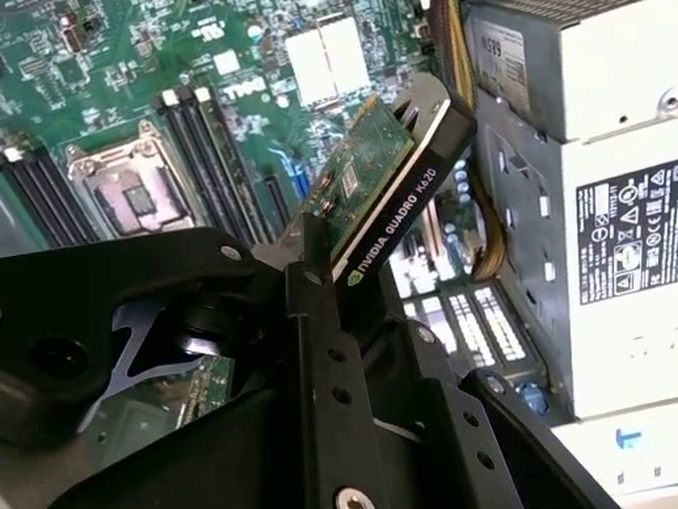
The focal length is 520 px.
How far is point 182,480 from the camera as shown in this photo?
6.3 centimetres

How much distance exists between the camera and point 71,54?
32.0cm

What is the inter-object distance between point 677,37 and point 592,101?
0.113 feet

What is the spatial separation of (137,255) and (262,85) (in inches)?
10.64

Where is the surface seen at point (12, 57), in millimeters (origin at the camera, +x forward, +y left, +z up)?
(320, 205, 124)

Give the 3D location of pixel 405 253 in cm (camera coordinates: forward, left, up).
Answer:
(39.9, -5.1, 0.0)

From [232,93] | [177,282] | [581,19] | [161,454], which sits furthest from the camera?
[232,93]

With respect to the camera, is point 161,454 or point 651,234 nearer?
point 161,454

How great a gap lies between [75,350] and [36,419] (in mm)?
11

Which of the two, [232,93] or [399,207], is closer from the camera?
[399,207]

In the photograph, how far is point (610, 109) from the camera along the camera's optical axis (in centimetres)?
21.1

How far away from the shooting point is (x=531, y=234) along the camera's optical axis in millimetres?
292

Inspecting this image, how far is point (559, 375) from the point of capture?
0.304 meters

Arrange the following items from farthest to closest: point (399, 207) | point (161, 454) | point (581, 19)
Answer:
point (581, 19)
point (399, 207)
point (161, 454)

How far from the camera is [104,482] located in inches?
2.31

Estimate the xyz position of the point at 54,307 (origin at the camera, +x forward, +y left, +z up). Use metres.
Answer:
(0.071, 0.040, -0.008)

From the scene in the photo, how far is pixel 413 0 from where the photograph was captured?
12.44 inches

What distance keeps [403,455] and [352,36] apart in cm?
28.8

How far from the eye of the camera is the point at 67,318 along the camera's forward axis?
7.1 centimetres

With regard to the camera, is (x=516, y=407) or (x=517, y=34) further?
(x=517, y=34)

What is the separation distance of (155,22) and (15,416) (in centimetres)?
31.2

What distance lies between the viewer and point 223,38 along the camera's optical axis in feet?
1.058
